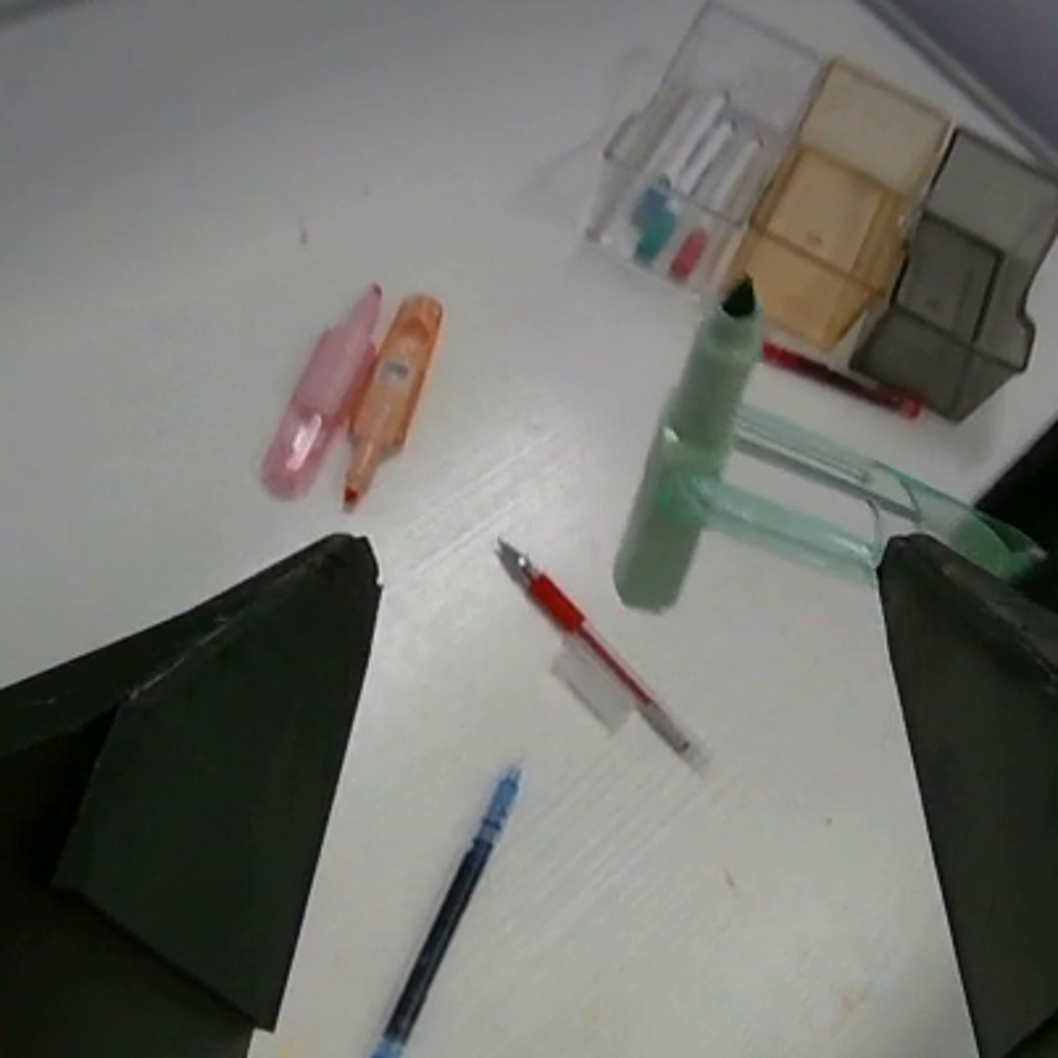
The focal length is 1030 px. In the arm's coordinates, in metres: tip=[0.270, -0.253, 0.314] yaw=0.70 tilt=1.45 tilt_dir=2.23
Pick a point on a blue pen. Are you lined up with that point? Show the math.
Blue pen: pixel (461, 888)
Going straight down, the gripper lands at: (450, 882)
Offset right in the picture ≈ 0.005 m
Offset up in the picture ≈ -0.002 m
Picture right, in the arm's axes = (cos(yaw), sin(yaw)) = (cos(0.70), sin(0.70)) = (0.765, 0.644)
Picture up, in the arm's axes = (-sin(yaw), cos(yaw)) = (-0.644, 0.765)
Move = offset right × picture right + offset up × picture up = 0.005 × (0.765, 0.644) + (-0.002) × (-0.644, 0.765) = (0.005, 0.002) m
New position = tip + move = (0.270, -0.253) + (0.005, 0.002) = (0.275, -0.251) m
Distance to move = √(0.005² + 0.002²) = 0.005 m
Lined up (within 0.02 m)? 0.005 < 0.02, so yes
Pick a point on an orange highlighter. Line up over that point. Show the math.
Orange highlighter: pixel (385, 411)
Going straight down, the gripper lands at: (450, 882)
Offset right in the picture ≈ -0.050 m
Offset up in the picture ≈ 0.198 m
Picture right, in the arm's axes = (cos(yaw), sin(yaw)) = (cos(0.70), sin(0.70)) = (0.765, 0.644)
Picture up, in the arm's axes = (-sin(yaw), cos(yaw)) = (-0.644, 0.765)
Move = offset right × picture right + offset up × picture up = -0.050 × (0.765, 0.644) + 0.198 × (-0.644, 0.765) = (-0.166, 0.119) m
New position = tip + move = (0.270, -0.253) + (-0.166, 0.119) = (0.104, -0.134) m
Distance to move = √((-0.166)² + 0.119²) = 0.204 m
Lined up before moving (within 0.02 m)? 0.204 ≥ 0.02, so no
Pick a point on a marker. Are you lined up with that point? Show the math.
Marker: pixel (338, 367)
Going straight down, the gripper lands at: (450, 882)
Offset right in the picture ≈ -0.075 m
Offset up in the picture ≈ 0.219 m
Picture right, in the arm's axes = (cos(yaw), sin(yaw)) = (cos(0.70), sin(0.70)) = (0.765, 0.644)
Picture up, in the arm's axes = (-sin(yaw), cos(yaw)) = (-0.644, 0.765)
Move = offset right × picture right + offset up × picture up = -0.075 × (0.765, 0.644) + 0.219 × (-0.644, 0.765) = (-0.198, 0.119) m
New position = tip + move = (0.270, -0.253) + (-0.198, 0.119) = (0.072, -0.134) m
Distance to move = √((-0.198)² + 0.119²) = 0.231 m
Lined up (within 0.02 m)? 0.231 ≥ 0.02, so no
